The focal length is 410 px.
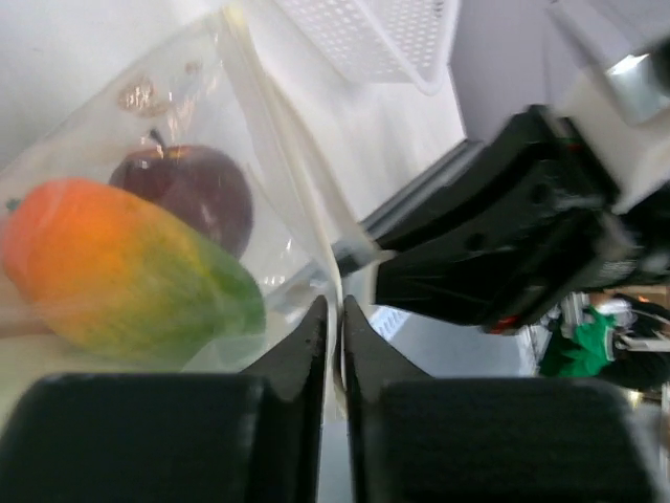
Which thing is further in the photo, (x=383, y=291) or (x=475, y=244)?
(x=383, y=291)

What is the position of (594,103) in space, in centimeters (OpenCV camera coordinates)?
(9.6, -5.7, 15.3)

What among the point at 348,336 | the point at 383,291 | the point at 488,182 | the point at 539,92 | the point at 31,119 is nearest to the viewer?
the point at 348,336

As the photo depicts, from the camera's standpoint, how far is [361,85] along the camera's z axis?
0.49m

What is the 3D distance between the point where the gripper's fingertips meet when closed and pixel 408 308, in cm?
7.7

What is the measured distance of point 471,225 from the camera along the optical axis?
180 millimetres

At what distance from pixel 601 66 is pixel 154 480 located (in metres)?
0.17

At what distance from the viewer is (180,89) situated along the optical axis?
1.016ft

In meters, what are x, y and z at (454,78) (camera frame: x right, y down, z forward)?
(0.213, -0.324, 0.746)

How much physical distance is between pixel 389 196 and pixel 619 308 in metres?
1.33

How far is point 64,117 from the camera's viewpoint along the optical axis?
0.840 ft

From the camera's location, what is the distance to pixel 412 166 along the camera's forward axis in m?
0.58

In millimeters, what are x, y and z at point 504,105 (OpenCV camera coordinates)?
(295, -266, 724)

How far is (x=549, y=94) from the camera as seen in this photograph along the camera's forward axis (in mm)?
678

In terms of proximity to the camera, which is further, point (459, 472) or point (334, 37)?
point (334, 37)

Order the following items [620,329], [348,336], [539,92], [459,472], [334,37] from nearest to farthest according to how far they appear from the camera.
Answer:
[459,472], [348,336], [334,37], [539,92], [620,329]

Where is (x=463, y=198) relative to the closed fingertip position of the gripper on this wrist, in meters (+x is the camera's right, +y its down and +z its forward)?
(0.059, -0.044, 0.039)

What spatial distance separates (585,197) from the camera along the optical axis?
0.497 ft

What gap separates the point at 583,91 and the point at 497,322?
11.0 centimetres

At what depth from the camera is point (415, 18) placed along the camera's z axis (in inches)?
18.61

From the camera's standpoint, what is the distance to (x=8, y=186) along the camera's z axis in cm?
23.2

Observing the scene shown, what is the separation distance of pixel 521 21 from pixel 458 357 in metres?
0.55

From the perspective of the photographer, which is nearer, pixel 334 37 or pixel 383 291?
pixel 383 291

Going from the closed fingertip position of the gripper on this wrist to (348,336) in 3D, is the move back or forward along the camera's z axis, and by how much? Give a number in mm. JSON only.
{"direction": "back", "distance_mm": 43}

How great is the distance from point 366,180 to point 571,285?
343 mm

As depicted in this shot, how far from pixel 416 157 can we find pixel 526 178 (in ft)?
1.44

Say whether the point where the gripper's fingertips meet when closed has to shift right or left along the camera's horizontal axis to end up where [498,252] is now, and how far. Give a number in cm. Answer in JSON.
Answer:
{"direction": "right", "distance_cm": 7.3}
